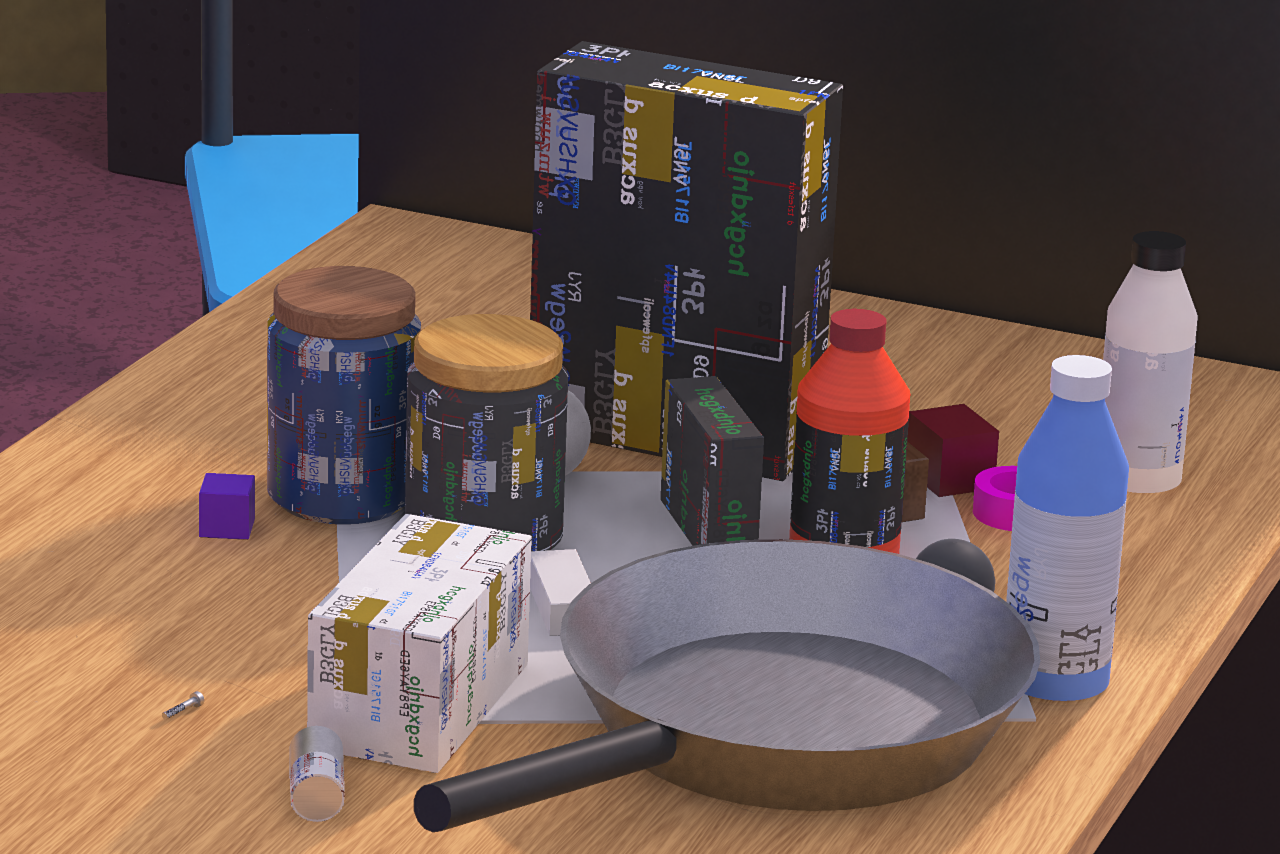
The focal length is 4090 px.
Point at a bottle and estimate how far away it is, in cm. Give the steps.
Location: (1070, 532)
Endpoints: (1052, 699), (1083, 356)
Apparent span = sqrt((1083 - 1052)^2 + (699 - 356)^2) = 344 px
Physical span ≈ 17.9 cm
Distance = focal length * physical span / apparent span = 4090 * 17.9 / 344 = 212.8 cm
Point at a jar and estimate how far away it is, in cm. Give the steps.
Location: (339, 393)
Endpoints: (344, 266), (344, 523)
Apparent span = 523 - 266 = 257 px
Physical span ≈ 14.3 cm
Distance = focal length * physical span / apparent span = 4090 * 14.3 / 257 = 227.6 cm
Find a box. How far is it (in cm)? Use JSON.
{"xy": [420, 641], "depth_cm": 197.0}
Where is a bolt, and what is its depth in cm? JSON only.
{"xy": [192, 701], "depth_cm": 204.9}
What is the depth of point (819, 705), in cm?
206.9
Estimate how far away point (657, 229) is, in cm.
231.0
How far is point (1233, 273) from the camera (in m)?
2.520
